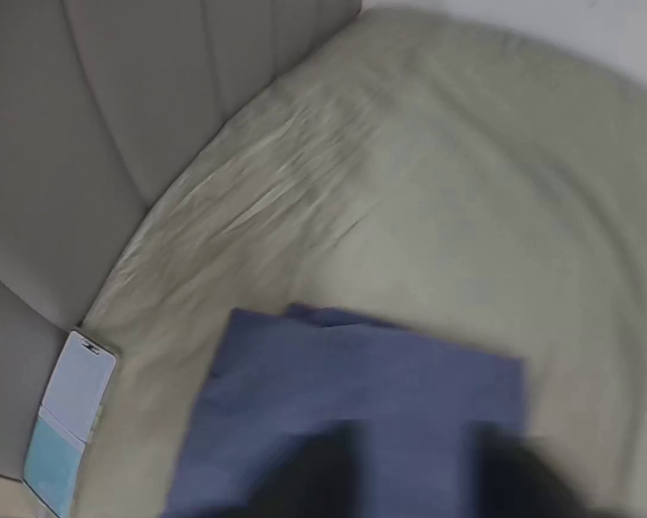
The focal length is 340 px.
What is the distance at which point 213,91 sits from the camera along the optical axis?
15.67 inches

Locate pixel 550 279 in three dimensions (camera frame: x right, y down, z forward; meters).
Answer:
(0.207, 0.018, 0.262)

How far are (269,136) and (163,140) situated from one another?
129 millimetres

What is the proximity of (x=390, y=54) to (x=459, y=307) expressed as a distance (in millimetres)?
501

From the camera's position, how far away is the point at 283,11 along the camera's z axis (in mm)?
453

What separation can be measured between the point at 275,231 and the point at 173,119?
7.52 inches

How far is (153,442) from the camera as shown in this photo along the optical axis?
0.706ft

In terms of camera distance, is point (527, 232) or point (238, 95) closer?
point (527, 232)

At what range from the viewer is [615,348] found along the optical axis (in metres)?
0.215

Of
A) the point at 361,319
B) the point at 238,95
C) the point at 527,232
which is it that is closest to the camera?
the point at 361,319

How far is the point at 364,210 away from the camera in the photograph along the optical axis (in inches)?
12.76

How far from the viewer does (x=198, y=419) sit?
0.725 ft

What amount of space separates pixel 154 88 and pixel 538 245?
42.8cm

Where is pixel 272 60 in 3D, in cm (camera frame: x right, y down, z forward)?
(-9.8, -31.2, 48.7)

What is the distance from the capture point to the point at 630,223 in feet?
0.956

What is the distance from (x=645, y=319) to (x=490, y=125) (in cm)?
31.8

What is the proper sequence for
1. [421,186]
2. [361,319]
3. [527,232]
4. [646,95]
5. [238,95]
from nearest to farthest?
[361,319]
[527,232]
[421,186]
[238,95]
[646,95]

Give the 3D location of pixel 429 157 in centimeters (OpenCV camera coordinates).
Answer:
(11.6, -11.8, 36.2)

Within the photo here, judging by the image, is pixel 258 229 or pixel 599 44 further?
pixel 599 44

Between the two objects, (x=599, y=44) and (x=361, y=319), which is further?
(x=599, y=44)

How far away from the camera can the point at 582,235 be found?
0.941ft

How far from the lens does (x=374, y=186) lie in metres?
0.342

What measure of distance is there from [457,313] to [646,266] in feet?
0.829
